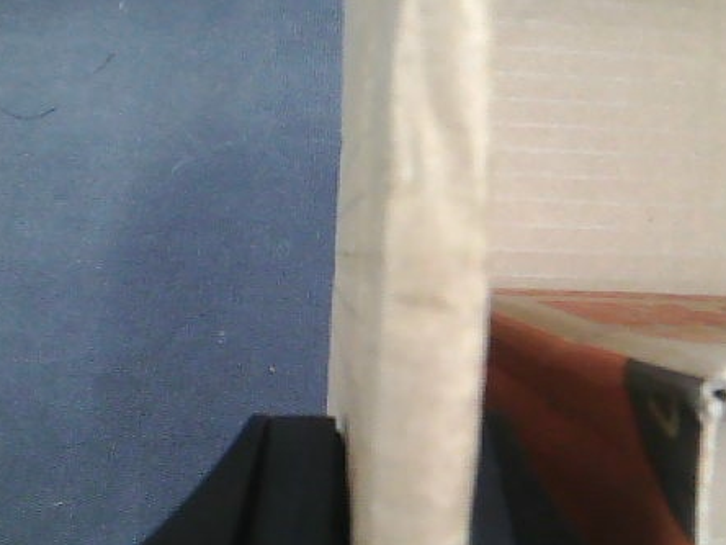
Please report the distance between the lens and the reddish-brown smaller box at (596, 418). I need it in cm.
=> 12.0 centimeters.
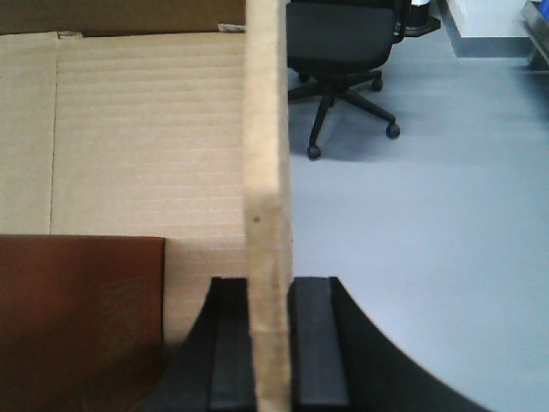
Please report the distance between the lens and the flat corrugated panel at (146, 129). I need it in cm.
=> 28.9 centimeters.
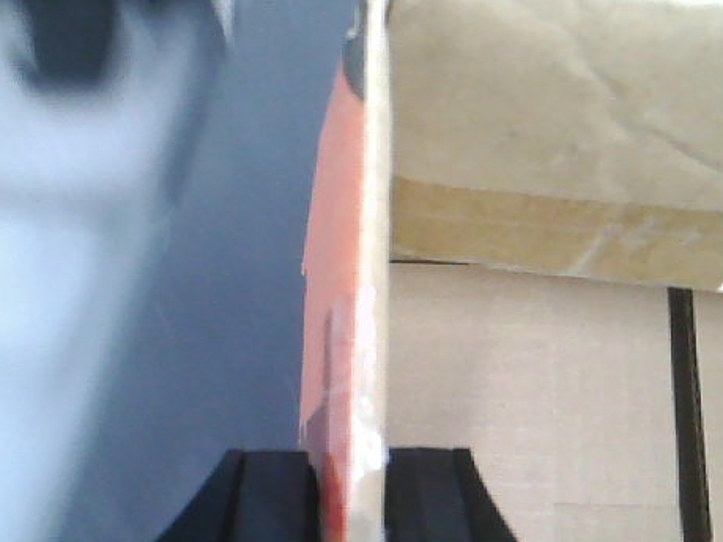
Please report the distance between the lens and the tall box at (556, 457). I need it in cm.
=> 28.0 centimeters.
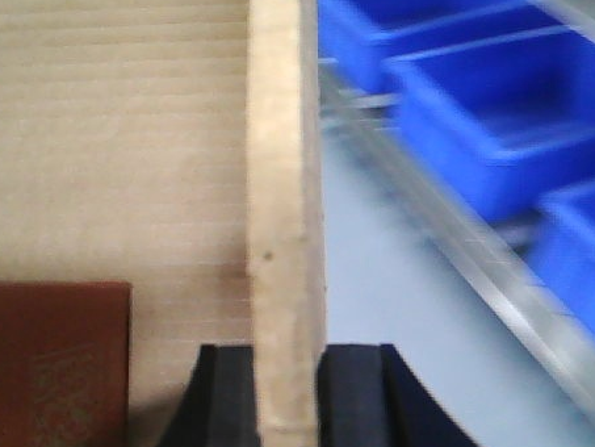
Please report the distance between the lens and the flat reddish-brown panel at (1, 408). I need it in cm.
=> 18.9 centimeters.
